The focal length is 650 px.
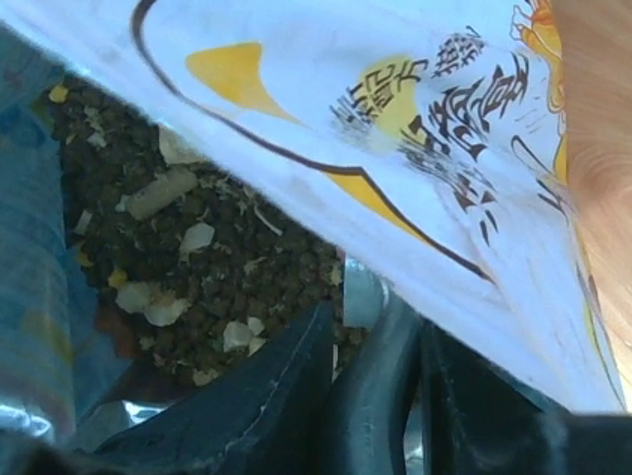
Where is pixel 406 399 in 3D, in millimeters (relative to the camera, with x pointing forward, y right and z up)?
(114, 16, -29)

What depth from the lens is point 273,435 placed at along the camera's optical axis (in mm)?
86

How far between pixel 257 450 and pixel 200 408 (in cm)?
1.6

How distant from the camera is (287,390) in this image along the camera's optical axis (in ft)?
0.32

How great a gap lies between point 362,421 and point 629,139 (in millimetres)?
221

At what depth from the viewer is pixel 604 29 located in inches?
10.55

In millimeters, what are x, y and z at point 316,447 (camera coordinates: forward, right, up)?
(109, 0, -35)

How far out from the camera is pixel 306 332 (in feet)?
0.41

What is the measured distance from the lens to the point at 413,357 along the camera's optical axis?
0.12 meters

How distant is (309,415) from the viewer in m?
0.11

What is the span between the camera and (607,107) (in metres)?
0.27

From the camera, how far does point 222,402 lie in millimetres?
93

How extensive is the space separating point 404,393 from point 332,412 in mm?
14

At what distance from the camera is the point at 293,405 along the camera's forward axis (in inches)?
3.86

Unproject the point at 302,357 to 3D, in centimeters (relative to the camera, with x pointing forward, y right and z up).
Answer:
(11.2, -0.2, -2.1)
